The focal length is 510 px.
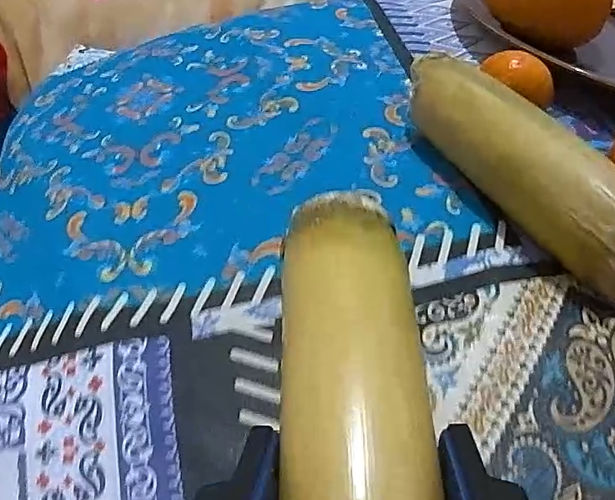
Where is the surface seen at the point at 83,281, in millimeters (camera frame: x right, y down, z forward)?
(-80, 9, 171)

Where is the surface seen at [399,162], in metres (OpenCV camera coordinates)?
(0.034, -0.034, 0.192)

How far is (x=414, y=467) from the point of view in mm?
95

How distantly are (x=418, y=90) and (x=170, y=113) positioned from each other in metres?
0.115

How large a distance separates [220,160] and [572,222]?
133 mm

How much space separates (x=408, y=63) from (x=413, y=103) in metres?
0.064

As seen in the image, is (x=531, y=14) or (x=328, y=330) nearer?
(x=328, y=330)

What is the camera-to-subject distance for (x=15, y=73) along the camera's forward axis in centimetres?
47.3

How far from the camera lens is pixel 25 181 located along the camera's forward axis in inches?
8.47

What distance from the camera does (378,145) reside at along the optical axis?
7.85 inches

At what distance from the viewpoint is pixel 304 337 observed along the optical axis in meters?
0.120

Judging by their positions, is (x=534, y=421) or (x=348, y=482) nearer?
(x=348, y=482)

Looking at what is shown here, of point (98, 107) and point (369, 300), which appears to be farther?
point (98, 107)

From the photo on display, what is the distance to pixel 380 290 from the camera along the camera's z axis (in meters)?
0.125

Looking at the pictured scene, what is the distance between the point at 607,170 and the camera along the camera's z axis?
13.6 centimetres

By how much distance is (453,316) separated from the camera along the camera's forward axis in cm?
14.8

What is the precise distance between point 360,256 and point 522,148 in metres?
0.067

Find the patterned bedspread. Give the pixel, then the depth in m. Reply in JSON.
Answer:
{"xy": [163, 165], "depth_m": 0.207}
